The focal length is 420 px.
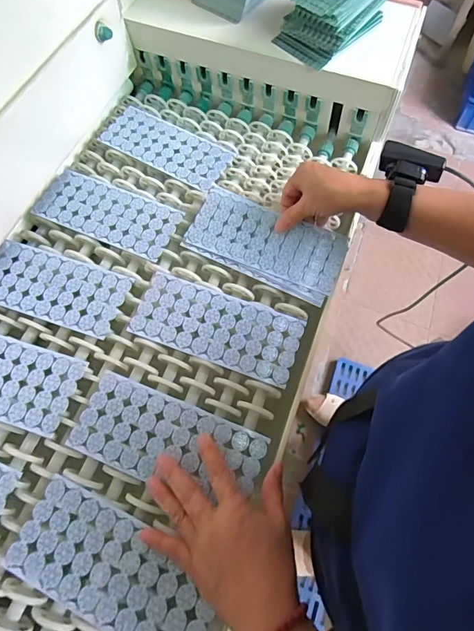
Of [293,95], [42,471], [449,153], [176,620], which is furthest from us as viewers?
[449,153]

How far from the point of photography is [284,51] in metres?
0.531

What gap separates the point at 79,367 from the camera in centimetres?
50.3

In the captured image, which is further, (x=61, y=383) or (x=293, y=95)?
(x=293, y=95)

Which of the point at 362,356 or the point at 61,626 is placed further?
the point at 362,356

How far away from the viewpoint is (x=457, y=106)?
72.41 inches

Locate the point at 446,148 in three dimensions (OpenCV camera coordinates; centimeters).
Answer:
(94.0, -75.1, 172.3)

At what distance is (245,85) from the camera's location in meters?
0.595

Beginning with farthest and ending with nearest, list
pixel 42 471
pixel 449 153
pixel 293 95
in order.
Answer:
pixel 449 153 → pixel 293 95 → pixel 42 471

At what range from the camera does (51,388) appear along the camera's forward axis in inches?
19.48

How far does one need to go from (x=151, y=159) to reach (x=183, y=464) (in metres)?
0.401

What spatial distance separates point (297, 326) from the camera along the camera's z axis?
0.499 metres

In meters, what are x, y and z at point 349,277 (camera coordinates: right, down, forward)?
(0.423, -0.152, 1.547)

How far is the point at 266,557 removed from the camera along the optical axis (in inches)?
15.13

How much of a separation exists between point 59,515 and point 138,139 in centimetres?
47.2

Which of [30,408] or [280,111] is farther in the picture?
[280,111]

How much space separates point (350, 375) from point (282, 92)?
3.487ft

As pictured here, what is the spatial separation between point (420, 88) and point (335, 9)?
5.761ft

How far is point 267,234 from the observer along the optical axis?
20.86 inches

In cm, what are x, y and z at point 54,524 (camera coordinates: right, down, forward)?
(-16.9, 19.1, 45.6)

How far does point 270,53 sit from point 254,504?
0.549 m

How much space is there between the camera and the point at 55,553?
0.448 metres

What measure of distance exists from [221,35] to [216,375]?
18.30 inches
